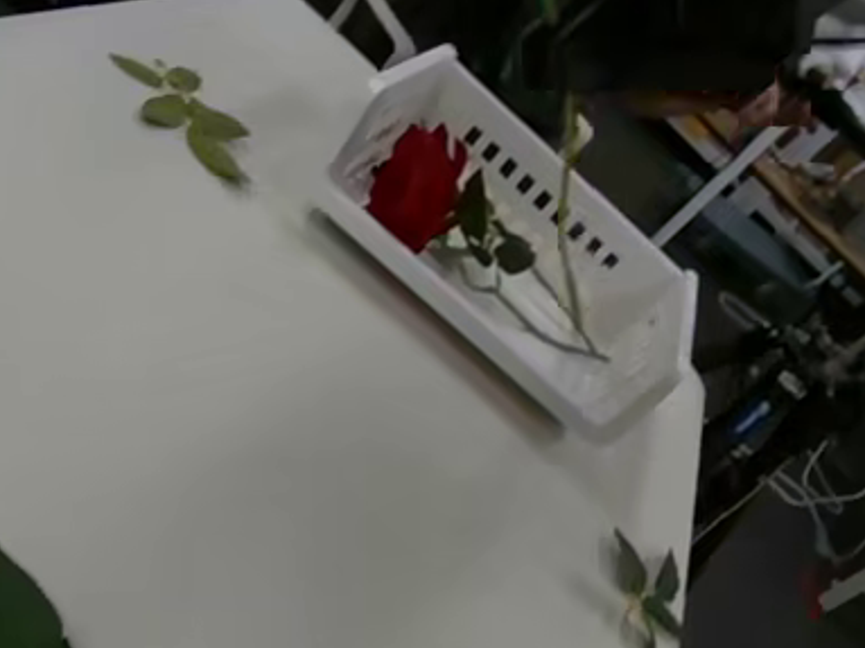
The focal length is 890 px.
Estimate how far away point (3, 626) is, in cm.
35.5
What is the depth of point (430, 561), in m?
0.592
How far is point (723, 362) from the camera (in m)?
1.410
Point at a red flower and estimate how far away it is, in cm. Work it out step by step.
Position in the image: (414, 193)
Edges: (379, 172), (454, 197)
Size in pixels = sqrt((454 - 379)**2 + (197 - 172)**2) = 79 px
True size ~ 7.0 cm
Distance = focal length * true size / size in pixels = 890 * 7.0 / 79 = 78.9 cm
